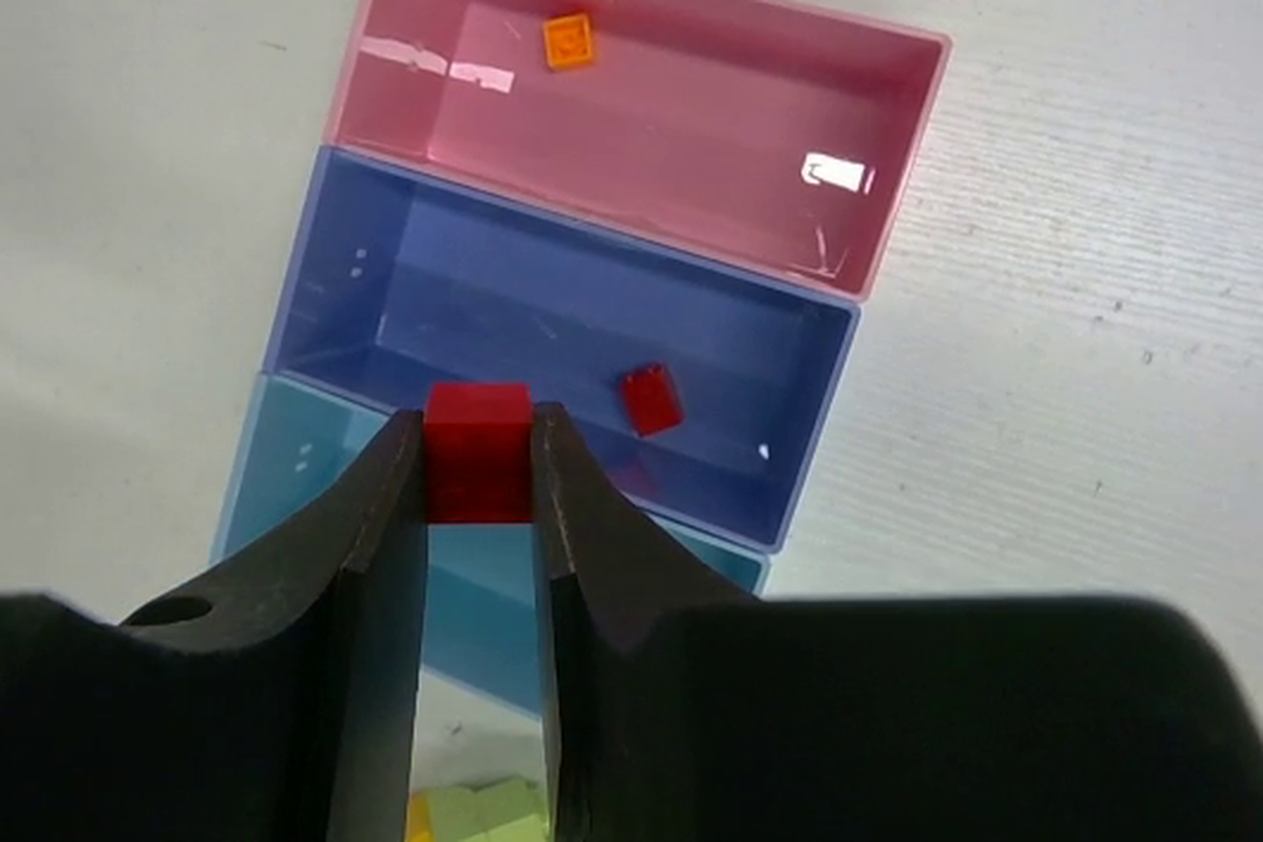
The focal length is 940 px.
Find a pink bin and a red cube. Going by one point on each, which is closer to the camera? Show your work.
Pink bin: at (740, 129), depth ≈ 32.5 cm
Red cube: at (476, 422), depth ≈ 13.2 cm
Comparison: 13.2 < 32.5
Answer: red cube
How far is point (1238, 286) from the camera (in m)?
0.292
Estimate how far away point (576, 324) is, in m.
0.344
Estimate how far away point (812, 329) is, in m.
0.320
